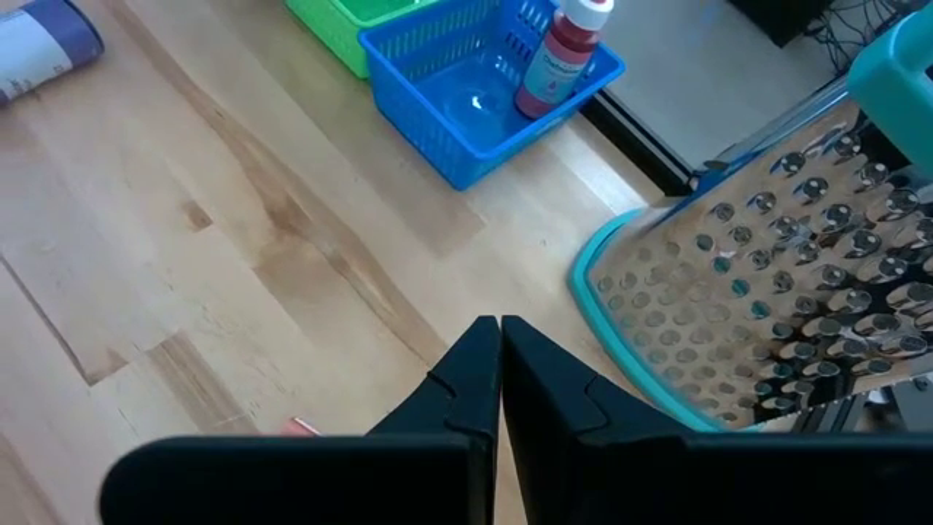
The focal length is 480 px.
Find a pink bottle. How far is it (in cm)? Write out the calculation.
Pixel: (572, 38)
Endpoints: (543, 44), (584, 65)
Apparent size = sqrt((584 - 543)^2 + (65 - 44)^2) = 46 px
Physical size ≈ 3.1 cm
Distance = focal length * physical size / apparent size = 480 * 3.1 / 46 = 32.3 cm
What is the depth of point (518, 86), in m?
0.370
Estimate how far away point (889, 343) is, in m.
0.183
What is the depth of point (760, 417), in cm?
24.9
